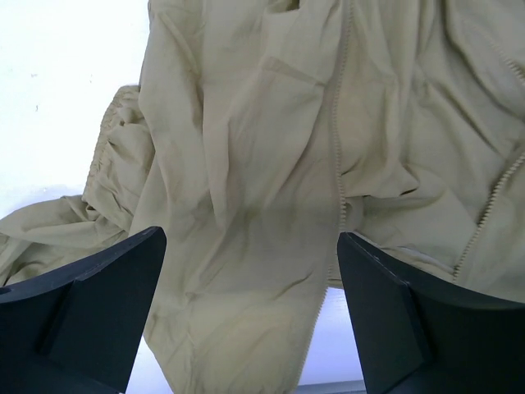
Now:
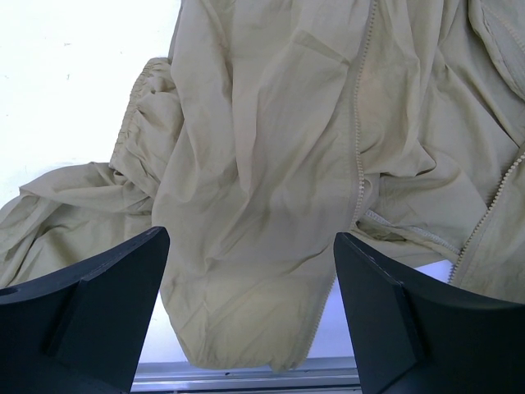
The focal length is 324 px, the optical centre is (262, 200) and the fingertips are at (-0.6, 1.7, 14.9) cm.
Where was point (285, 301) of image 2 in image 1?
[274, 328]
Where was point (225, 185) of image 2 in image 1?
[201, 217]
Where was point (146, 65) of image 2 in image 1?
[116, 93]
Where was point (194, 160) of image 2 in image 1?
[166, 193]
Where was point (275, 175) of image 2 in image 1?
[252, 203]
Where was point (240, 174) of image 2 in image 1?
[215, 206]
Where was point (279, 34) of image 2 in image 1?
[250, 58]
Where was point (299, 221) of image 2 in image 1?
[281, 247]
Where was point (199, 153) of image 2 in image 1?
[171, 185]
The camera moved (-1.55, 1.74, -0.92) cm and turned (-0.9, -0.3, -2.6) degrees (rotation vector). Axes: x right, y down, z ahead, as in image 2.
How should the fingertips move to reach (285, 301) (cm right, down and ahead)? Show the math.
Same point in image 1: (274, 328)
Lens distortion: small
With the camera's turn undone = (274, 328) rotated by (0.9, 0.3, 2.6) degrees = (270, 323)
Parallax in y = 323 − 301 = 22 px
Pixels from centre = 323 − 200 = 123 px
Depth = (focal length × move down − pixels from centre × move ahead) ÷ parallax = (324 × 1.74 − 123 × (-0.92)) ÷ 22 = (563.76 − (-113.16)) ÷ 22 = 676.92 ÷ 22 = 30.8 cm
Right of the camera = (x − centre x) × depth ÷ focal length = (285 − 262) × 30.8 ÷ 324 = 2.2 cm
Down from the camera = (y − centre y) × depth ÷ focal length = (301 − 200) × 30.8 ÷ 324 = 9.6 cm
From the fingertips = (right, down, depth) − fingertips = (2.2, 9.6, 30.8) − (-0.6, 1.7, 14.9) = (2.8, 7.9, 15.9) cm
Between the fingers? no
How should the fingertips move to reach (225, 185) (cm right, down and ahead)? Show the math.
Same point in image 1: (201, 217)
Lens distortion: small
With the camera's turn undone = (201, 217) rotated by (0.9, 0.3, 2.6) degrees = (202, 209)
Parallax in y = 209 − 185 = 24 px
Pixels from centre = 209 − 200 = 9 px
Depth = (focal length × move down − pixels from centre × move ahead) ÷ parallax = (324 × 1.74 − 9 × (-0.92)) ÷ 24 = (563.76 − (-8.28)) ÷ 24 = 572.04 ÷ 24 = 23.8 cm
Right of the camera = (x − centre x) × depth ÷ focal length = (225 − 262) × 23.8 ÷ 324 = -2.7 cm
Down from the camera = (y − centre y) × depth ÷ focal length = (185 − 200) × 23.8 ÷ 324 = -1.1 cm
From the fingertips = (right, down, depth) − fingertips = (-2.7, -1.1, 23.8) − (-0.6, 1.7, 14.9) = (-2.1, -2.8, 8.9) cm
Between the fingers? no
